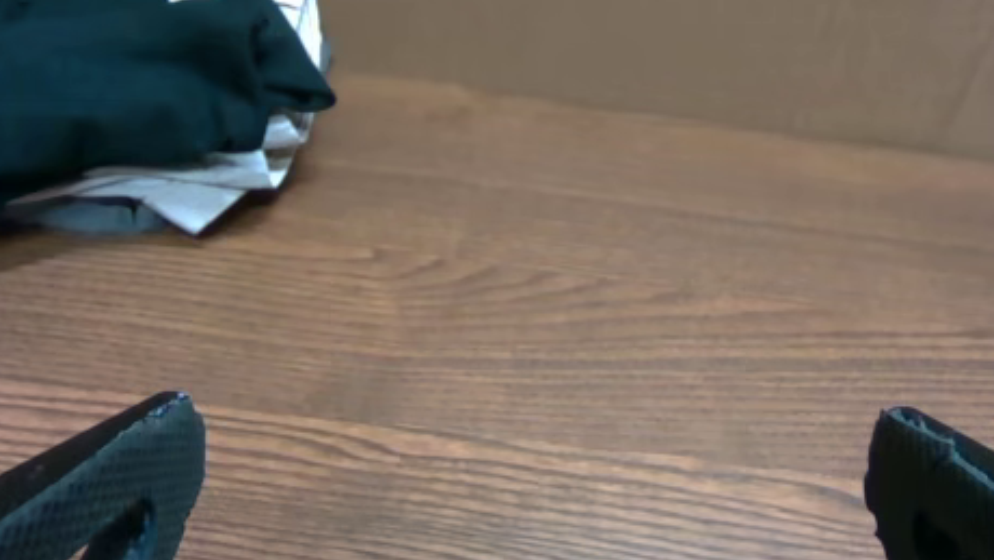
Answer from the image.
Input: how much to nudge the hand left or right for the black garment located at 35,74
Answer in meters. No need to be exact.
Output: My estimate is 0.24 meters left.
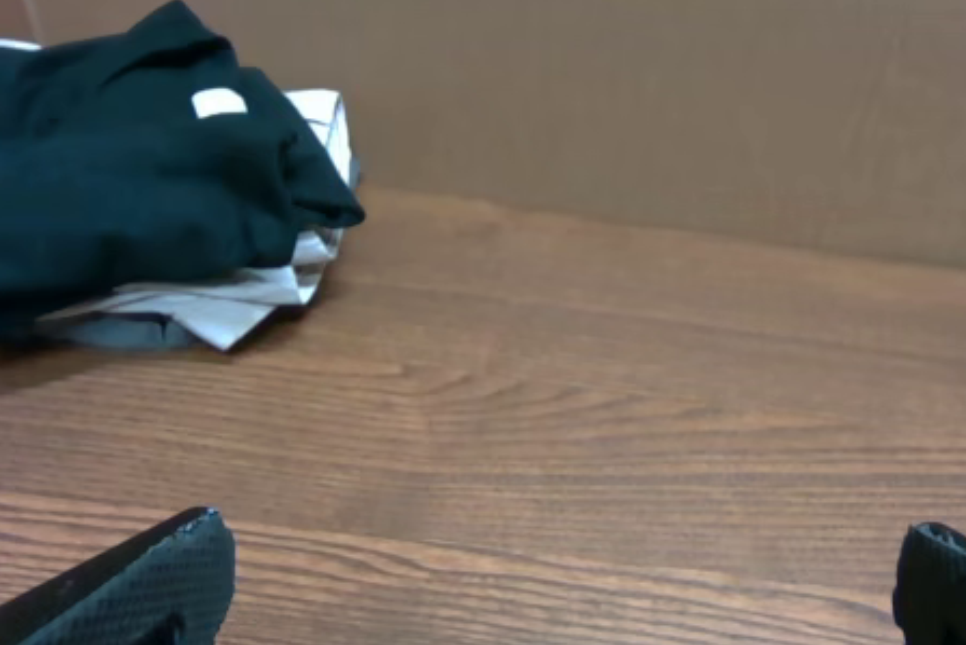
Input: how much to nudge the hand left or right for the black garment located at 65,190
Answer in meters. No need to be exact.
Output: My estimate is 0.24 meters left.
